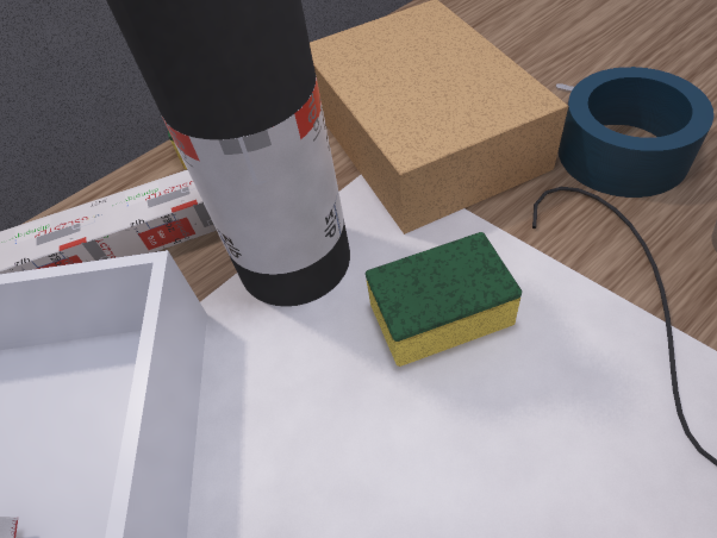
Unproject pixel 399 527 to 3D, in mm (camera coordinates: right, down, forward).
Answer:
(23, 144, 303)

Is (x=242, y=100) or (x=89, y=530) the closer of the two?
(x=242, y=100)

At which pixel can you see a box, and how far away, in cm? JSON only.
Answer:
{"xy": [104, 229], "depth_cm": 42.5}

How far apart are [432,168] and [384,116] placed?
64mm

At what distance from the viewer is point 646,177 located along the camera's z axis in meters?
0.41

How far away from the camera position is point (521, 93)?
1.375 feet

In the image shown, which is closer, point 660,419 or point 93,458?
point 660,419

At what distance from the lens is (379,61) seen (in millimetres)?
466

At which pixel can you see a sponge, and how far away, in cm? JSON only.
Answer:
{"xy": [442, 298], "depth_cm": 34.4}

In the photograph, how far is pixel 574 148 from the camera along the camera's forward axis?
0.43 meters

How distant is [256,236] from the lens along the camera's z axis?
340mm

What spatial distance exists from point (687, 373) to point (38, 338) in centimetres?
44.0

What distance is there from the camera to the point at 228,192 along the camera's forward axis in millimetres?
311

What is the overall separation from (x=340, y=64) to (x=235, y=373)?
27.3cm

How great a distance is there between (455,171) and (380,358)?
149 mm

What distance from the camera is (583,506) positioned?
298 mm

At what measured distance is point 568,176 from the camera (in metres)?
0.45

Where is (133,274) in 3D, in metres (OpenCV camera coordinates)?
(-0.143, 0.003, 0.349)

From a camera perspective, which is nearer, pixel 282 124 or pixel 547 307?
pixel 282 124
